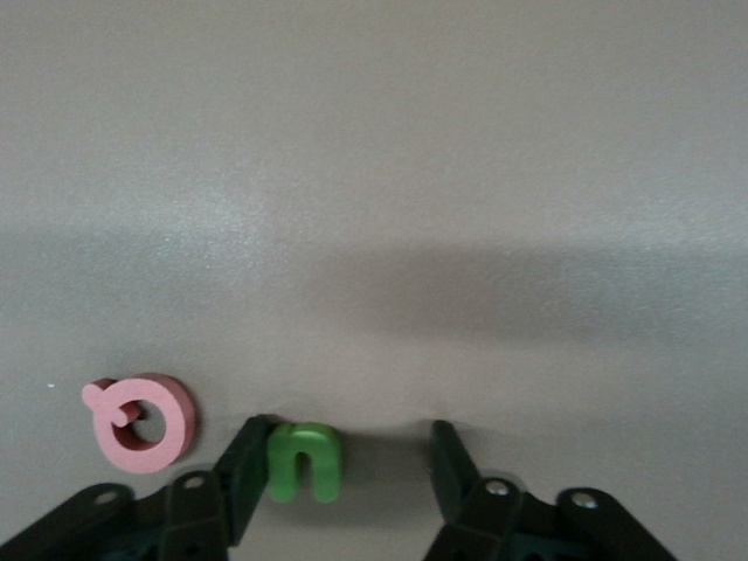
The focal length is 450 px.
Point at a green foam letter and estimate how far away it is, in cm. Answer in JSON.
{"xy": [310, 438], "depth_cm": 14.8}
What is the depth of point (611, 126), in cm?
14.3
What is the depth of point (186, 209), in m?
0.153
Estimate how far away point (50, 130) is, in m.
0.154
